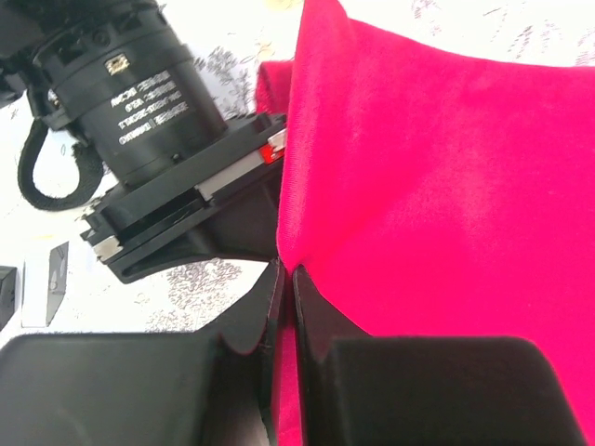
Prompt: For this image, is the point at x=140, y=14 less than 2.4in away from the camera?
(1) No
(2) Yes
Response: 1

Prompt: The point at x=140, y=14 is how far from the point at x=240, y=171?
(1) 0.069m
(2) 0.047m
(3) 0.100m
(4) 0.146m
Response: 1

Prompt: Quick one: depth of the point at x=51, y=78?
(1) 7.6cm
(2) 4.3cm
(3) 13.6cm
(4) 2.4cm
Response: 3

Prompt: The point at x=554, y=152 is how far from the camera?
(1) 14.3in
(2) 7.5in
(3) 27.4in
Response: 2

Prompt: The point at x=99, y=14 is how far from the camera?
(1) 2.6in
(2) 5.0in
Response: 2

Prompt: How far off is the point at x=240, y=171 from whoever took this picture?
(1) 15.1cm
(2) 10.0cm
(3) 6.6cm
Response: 1

